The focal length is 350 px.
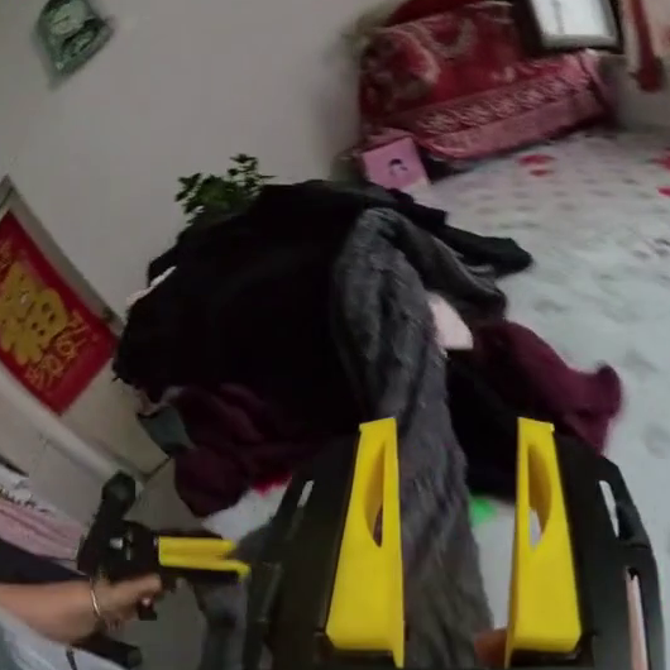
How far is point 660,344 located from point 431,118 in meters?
1.373

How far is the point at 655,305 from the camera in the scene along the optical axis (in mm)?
337

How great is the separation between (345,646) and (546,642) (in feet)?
0.124

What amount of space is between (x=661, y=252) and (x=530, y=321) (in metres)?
0.298

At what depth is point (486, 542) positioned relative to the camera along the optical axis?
21.4 cm

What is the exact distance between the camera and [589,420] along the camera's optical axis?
244 mm

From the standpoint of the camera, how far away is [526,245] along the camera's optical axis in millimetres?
600

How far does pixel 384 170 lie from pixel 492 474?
136.9 centimetres

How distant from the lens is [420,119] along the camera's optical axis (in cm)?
135.3

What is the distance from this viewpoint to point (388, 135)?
1.437 metres

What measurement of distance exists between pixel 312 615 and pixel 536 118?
178.9cm

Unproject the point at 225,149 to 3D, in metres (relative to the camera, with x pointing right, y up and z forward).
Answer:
(-0.510, 0.819, 1.510)

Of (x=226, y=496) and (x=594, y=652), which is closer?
(x=594, y=652)

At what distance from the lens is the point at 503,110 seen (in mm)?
1265

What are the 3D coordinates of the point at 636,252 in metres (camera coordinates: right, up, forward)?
(0.469, 0.171, 0.443)

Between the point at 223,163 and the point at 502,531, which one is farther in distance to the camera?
the point at 223,163

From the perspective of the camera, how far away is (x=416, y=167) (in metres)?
1.394

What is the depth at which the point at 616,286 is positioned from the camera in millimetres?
400

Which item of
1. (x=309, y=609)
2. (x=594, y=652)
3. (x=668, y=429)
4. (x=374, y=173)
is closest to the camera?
(x=594, y=652)

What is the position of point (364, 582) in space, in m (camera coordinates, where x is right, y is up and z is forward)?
(0.004, -0.049, 0.060)

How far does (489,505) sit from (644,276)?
16.85 inches

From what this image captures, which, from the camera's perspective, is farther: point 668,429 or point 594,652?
point 668,429

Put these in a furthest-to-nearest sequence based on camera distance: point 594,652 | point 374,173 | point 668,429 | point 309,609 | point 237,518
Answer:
point 374,173 → point 237,518 → point 668,429 → point 309,609 → point 594,652
